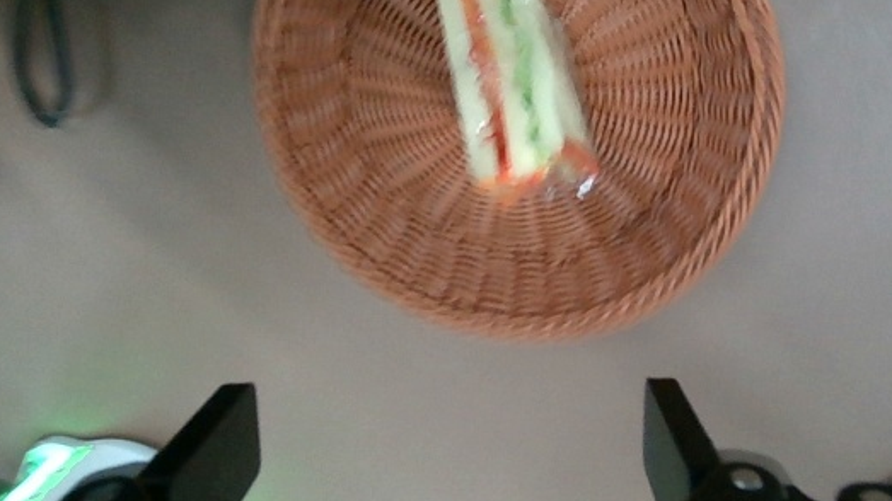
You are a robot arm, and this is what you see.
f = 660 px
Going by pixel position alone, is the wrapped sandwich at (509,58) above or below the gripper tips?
The wrapped sandwich at (509,58) appears above the gripper tips in the photo.
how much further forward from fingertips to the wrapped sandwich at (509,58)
I'd say 16.3 centimetres.
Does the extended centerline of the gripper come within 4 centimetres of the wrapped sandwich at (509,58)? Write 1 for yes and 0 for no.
0
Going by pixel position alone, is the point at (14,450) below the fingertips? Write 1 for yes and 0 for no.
1.
